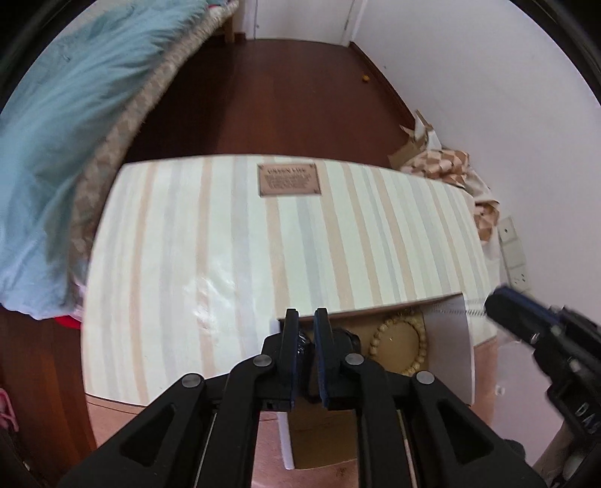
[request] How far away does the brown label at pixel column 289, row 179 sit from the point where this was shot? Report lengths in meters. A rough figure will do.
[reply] 0.27
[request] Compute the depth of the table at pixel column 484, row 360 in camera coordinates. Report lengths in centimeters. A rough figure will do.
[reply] 23
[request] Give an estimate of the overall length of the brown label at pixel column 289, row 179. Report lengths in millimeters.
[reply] 75
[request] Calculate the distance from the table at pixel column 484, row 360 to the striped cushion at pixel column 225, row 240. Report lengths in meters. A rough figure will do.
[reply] 0.39
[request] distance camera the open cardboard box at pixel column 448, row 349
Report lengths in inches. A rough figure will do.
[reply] 7
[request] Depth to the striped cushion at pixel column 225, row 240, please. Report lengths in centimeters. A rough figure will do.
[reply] 24
